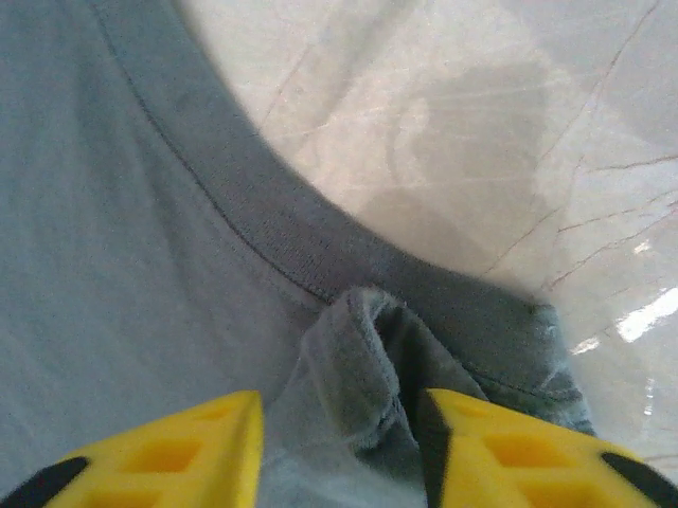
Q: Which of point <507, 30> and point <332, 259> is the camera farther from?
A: The more distant is point <332, 259>.
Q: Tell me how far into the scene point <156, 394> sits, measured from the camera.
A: Point <156, 394> sits about 6.4 in away.
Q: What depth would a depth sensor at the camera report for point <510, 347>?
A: The camera is 4.3 in from point <510, 347>.
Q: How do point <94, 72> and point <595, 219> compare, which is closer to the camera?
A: Point <595, 219> is closer.
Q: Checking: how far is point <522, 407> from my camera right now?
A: It's about 4.3 in away.
